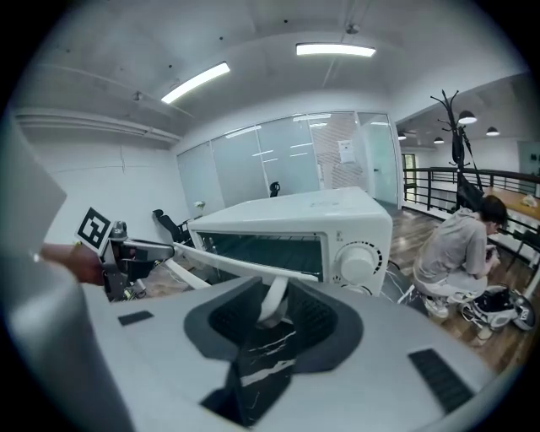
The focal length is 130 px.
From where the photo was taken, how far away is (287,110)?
88.25 inches

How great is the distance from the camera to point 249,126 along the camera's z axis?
94.15 inches

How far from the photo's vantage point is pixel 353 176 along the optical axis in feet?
8.03

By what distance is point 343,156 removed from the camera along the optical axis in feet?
7.75

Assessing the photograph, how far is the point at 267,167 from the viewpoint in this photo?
8.455 feet

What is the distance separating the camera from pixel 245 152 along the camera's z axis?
2534 mm

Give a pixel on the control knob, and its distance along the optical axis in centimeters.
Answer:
(359, 261), 11.3 centimeters

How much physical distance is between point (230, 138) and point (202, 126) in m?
0.91

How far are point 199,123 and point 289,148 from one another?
2.31 m

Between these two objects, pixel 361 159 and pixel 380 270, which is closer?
pixel 380 270

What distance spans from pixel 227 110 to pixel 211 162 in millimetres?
1282

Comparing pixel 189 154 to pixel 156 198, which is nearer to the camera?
pixel 156 198

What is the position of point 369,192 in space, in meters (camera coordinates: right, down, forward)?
(2.164, -0.491, 2.491)

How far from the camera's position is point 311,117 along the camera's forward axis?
2.23 meters

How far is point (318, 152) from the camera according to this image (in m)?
2.40

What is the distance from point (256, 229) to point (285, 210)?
57 millimetres

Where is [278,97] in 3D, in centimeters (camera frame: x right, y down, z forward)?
(9.5, -252.7, 216.9)
